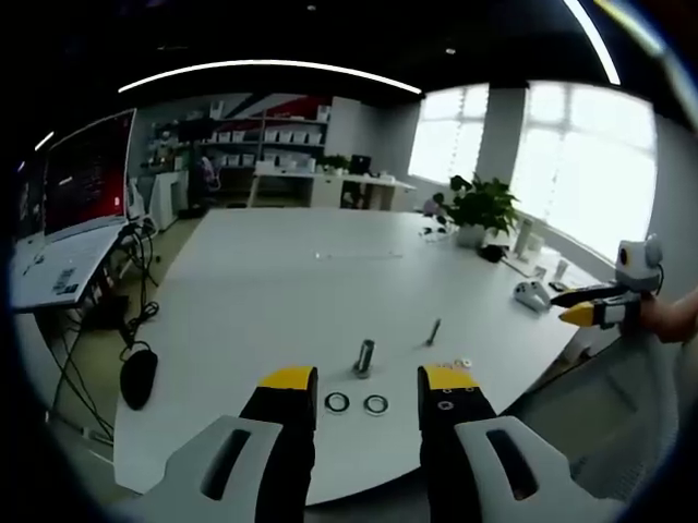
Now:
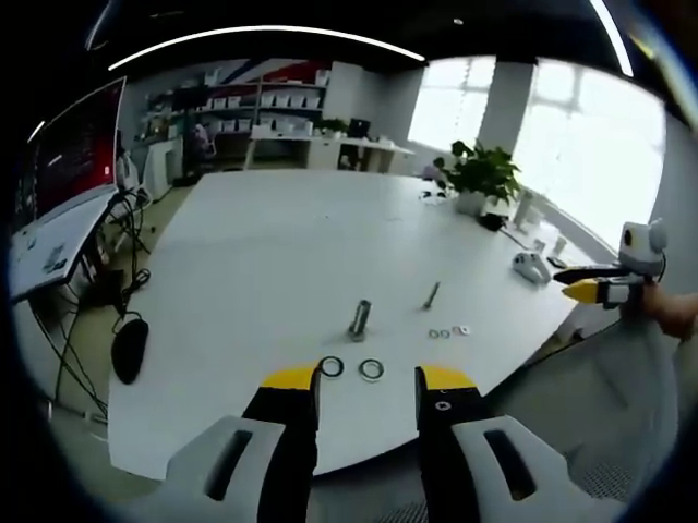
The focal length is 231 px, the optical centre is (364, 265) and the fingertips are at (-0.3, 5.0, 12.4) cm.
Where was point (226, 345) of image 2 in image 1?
[234, 379]
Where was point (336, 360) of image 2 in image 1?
[342, 396]
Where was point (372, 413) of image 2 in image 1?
[376, 444]
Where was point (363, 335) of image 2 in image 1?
[368, 372]
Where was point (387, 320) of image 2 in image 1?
[391, 357]
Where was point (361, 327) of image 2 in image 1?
[366, 365]
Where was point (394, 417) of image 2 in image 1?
[397, 447]
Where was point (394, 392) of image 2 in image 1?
[398, 424]
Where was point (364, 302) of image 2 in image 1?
[368, 342]
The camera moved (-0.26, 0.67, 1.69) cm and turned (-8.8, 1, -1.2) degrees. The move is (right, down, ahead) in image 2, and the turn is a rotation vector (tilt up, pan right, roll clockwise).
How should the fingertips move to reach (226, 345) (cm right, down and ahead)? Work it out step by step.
In image 1: (234, 379)
Lens distortion: too large to triangulate
Estimated depth ~ 27.6 cm
Right of the camera ~ -20.0 cm
Down from the camera ~ 11.7 cm
Offset = (right, down, depth) - fingertips = (-20.0, 11.7, 27.6) - (-0.3, 5.0, 12.4) = (-19.7, 6.7, 15.2) cm
Would the fingertips close on that exact spot? no
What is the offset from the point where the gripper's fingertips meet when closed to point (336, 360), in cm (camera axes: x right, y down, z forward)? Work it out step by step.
In image 1: (342, 396)
Lens distortion: too large to triangulate
Estimated depth ~ 30.2 cm
Right of the camera ~ -3.9 cm
Down from the camera ~ 13.4 cm
Offset = (right, down, depth) - fingertips = (-3.9, 13.4, 30.2) - (-0.3, 5.0, 12.4) = (-3.6, 8.4, 17.8) cm
Would the fingertips close on that exact spot? no
